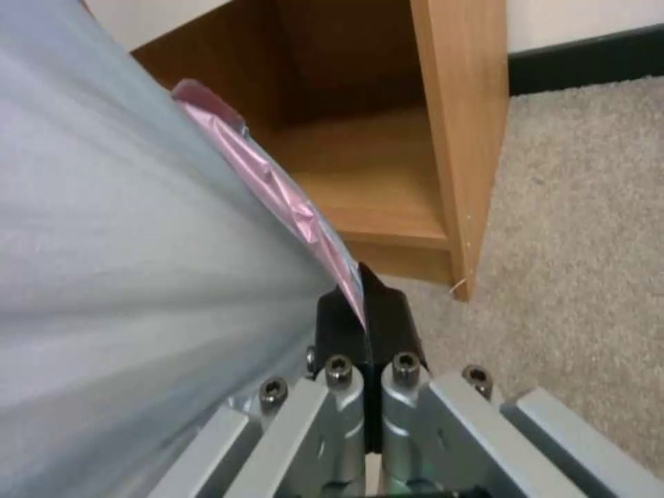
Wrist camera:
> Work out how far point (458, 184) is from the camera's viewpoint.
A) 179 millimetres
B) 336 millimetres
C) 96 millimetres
B
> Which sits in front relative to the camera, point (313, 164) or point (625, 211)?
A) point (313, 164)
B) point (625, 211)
B
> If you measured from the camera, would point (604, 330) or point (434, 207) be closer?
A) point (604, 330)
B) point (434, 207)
A
